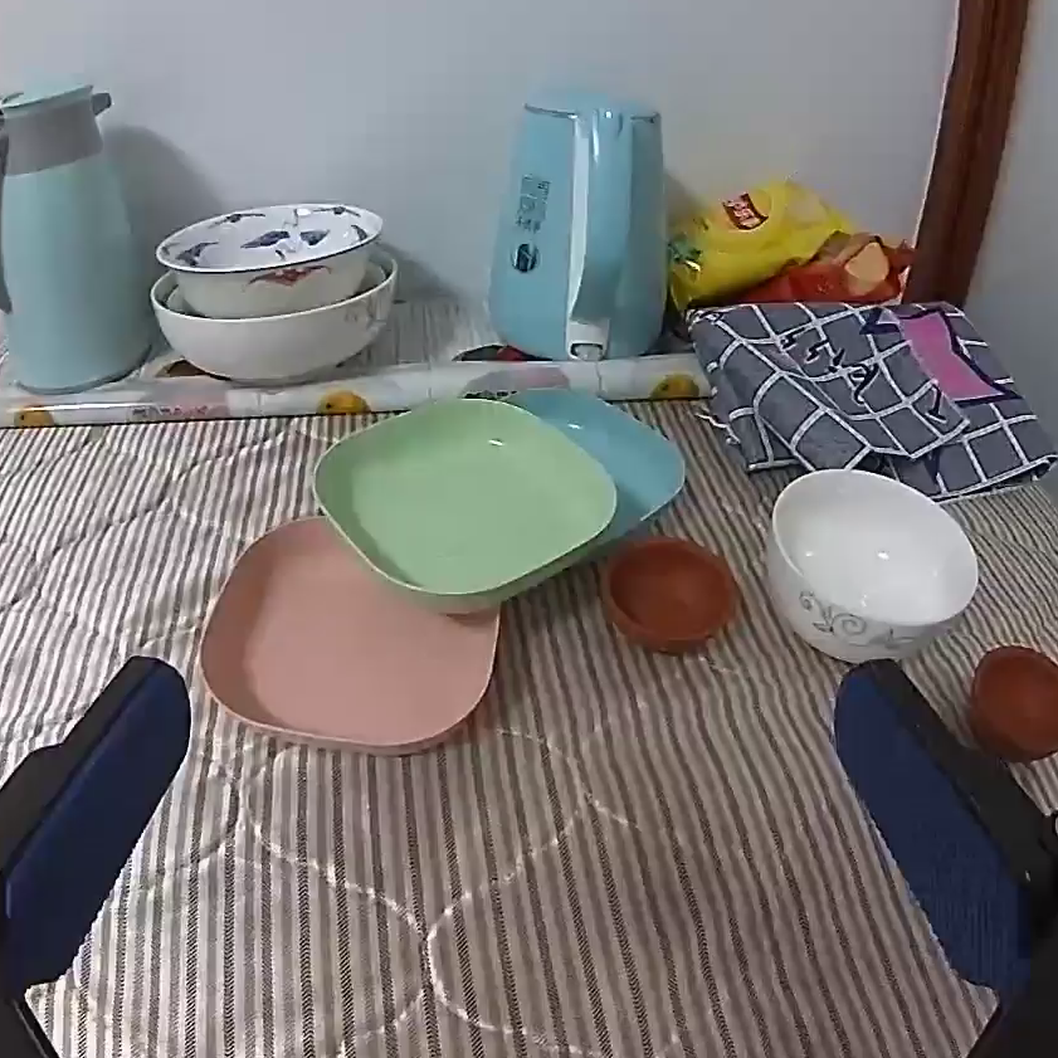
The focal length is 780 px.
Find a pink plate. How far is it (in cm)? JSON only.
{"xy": [313, 651], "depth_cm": 37.1}
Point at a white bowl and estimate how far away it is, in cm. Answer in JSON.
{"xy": [873, 566], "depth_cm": 40.9}
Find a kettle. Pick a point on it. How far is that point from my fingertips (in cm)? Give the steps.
Where the fingertips would meet: pixel (513, 645), depth: about 13.1 cm
Kettle: pixel (579, 253), depth: about 54.0 cm
Forward = object depth - fingertip depth = 54.0 - 13.1 = 40.9 cm
Right of the fingertips: about 4.6 cm
Down from the fingertips: about -17.1 cm
Straight-line distance = sqrt(forward^2 + right^2 + down^2) = sqrt(40.9^2 + 4.6^2 + (-17.1)^2) = 44.6 cm
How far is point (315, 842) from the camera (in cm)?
29.0
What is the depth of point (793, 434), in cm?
47.6
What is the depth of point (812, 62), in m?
0.64
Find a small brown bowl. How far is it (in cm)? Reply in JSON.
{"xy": [1027, 713], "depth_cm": 33.0}
